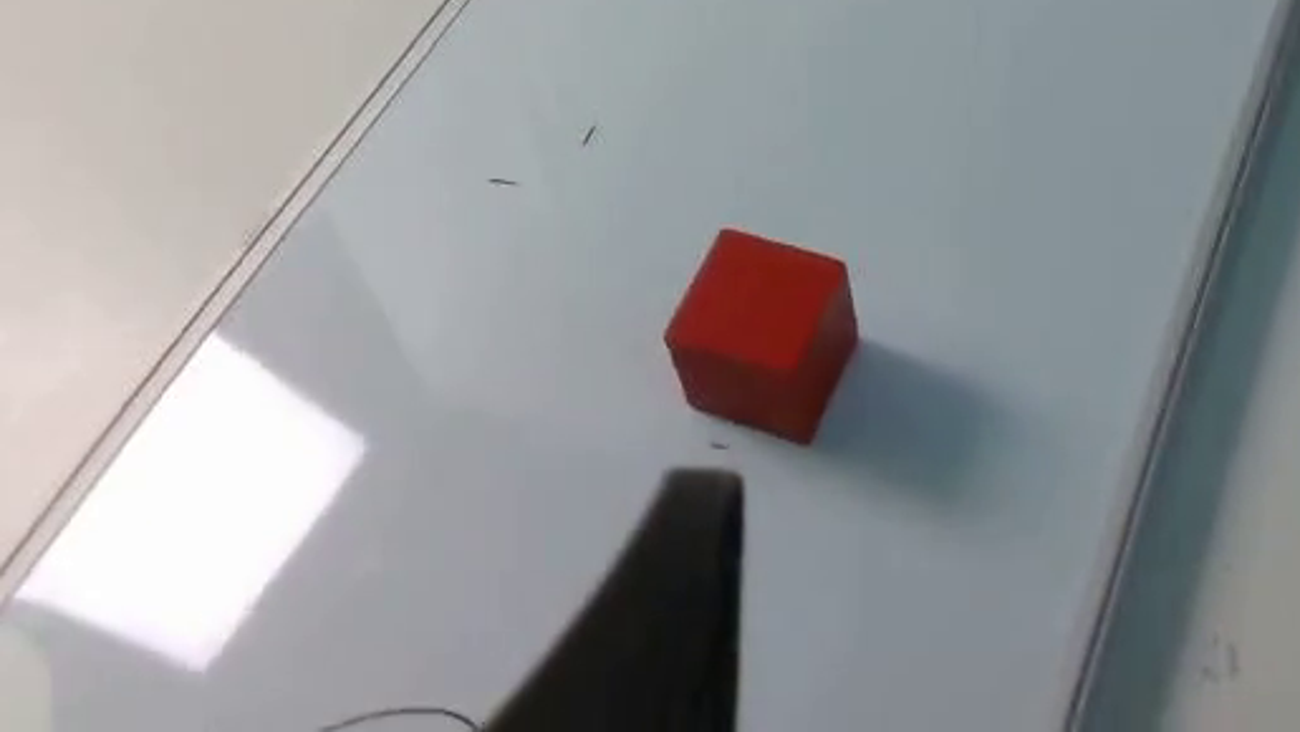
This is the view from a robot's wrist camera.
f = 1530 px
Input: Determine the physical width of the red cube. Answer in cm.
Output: 6.6 cm.
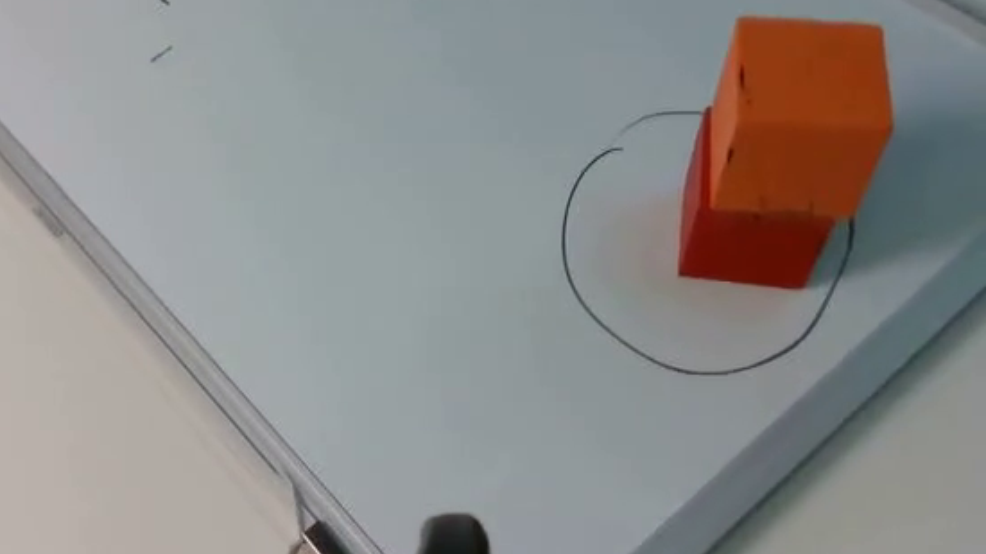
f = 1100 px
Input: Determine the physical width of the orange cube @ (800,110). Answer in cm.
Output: 6.4 cm.
